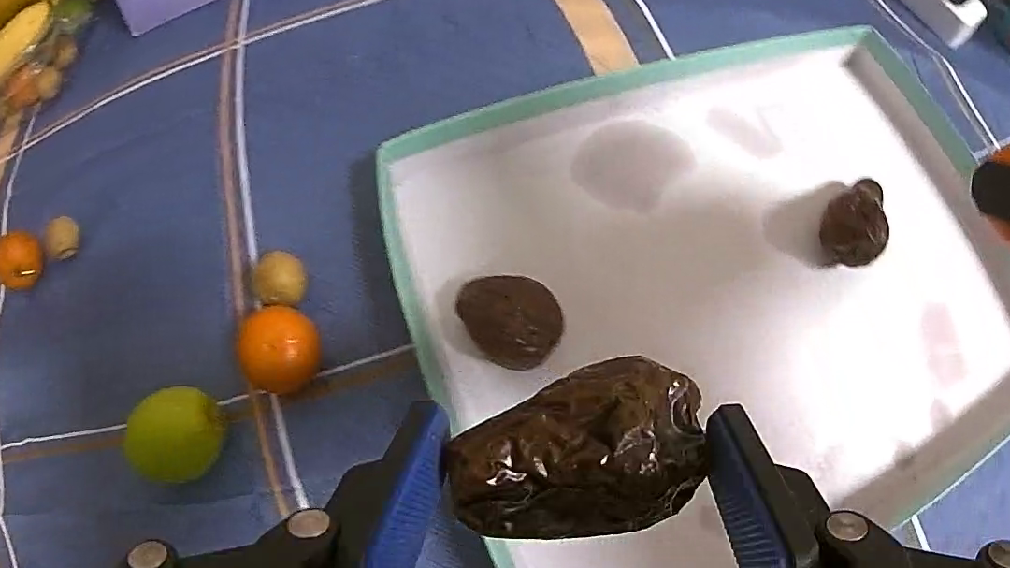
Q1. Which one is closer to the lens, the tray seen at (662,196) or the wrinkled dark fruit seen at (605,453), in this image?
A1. the wrinkled dark fruit

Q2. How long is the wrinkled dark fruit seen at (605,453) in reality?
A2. approximately 5.0 cm

